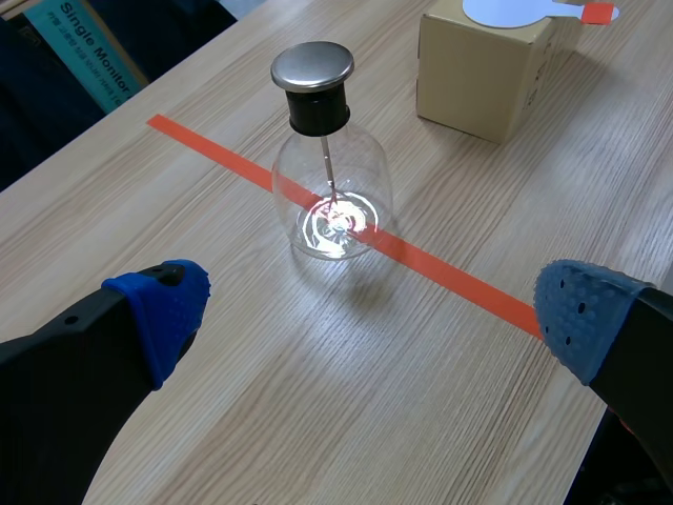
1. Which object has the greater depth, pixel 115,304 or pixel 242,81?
pixel 242,81
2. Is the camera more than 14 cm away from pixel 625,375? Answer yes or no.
no
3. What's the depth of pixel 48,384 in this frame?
6.4 cm
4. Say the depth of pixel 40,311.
36.6 cm
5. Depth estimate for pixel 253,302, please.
33.8 cm
